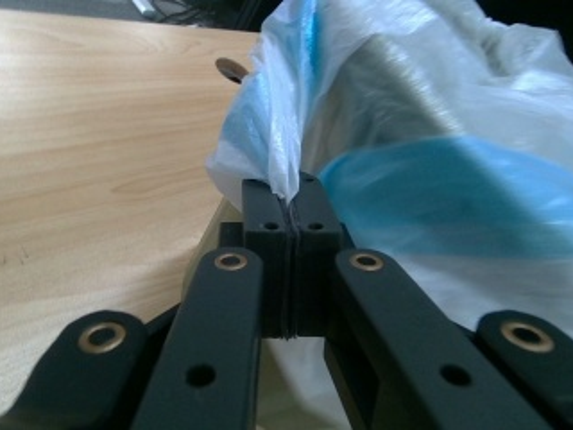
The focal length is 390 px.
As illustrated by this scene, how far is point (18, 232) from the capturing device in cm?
21.6

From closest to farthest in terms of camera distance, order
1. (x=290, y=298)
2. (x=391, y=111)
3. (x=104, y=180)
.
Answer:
(x=290, y=298) → (x=391, y=111) → (x=104, y=180)

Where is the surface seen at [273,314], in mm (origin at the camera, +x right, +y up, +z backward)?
(-3, -23, -90)

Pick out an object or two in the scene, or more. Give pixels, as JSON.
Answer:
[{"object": "pinched film", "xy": [282, 165]}]

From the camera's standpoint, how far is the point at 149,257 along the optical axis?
255 mm

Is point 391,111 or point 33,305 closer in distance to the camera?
point 391,111

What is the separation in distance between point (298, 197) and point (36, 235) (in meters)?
0.19

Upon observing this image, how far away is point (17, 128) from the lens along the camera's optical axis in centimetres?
25.6

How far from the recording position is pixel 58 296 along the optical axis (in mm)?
208

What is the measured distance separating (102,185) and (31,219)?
0.06 m

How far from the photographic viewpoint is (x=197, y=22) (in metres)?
1.77

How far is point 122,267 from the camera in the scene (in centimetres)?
23.9

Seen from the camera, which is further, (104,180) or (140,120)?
(140,120)

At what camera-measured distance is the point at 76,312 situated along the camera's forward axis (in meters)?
0.21

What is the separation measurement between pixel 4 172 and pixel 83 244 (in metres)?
0.07

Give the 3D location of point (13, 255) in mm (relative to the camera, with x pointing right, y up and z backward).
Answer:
(-155, -23, -207)

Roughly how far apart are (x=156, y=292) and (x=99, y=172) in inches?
3.99

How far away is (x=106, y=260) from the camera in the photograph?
0.774 ft
